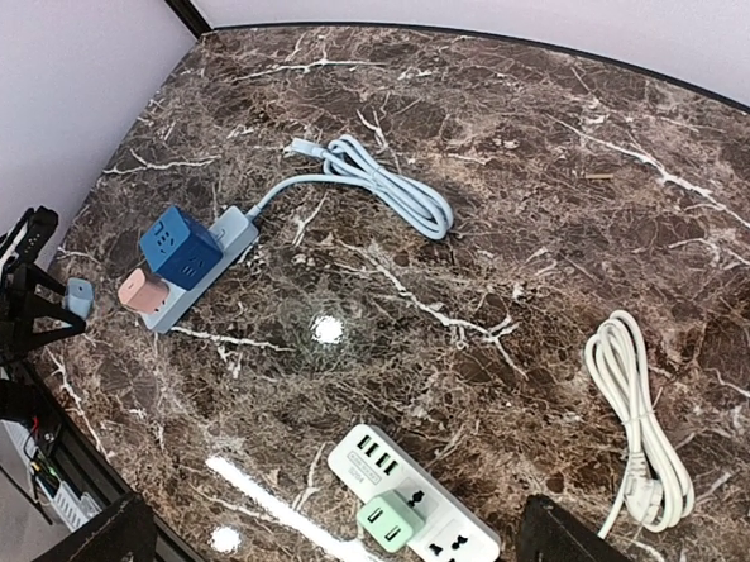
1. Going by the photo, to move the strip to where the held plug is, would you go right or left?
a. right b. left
b
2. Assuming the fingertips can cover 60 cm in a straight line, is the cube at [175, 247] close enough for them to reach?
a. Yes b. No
a
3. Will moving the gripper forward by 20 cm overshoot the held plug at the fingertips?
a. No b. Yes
a
